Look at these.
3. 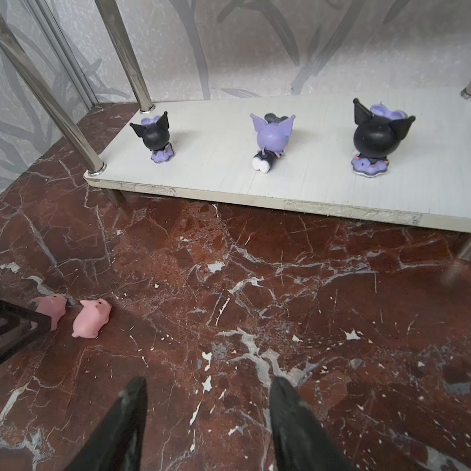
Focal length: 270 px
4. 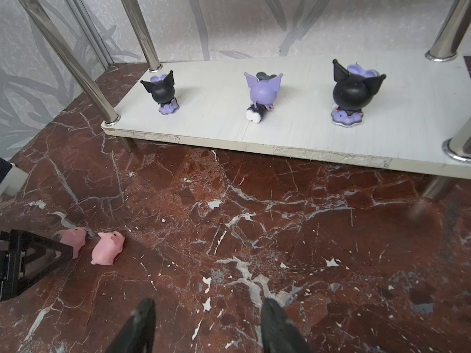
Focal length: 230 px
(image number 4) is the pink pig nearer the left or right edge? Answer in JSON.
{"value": "left"}
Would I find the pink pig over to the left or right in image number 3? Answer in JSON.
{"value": "left"}
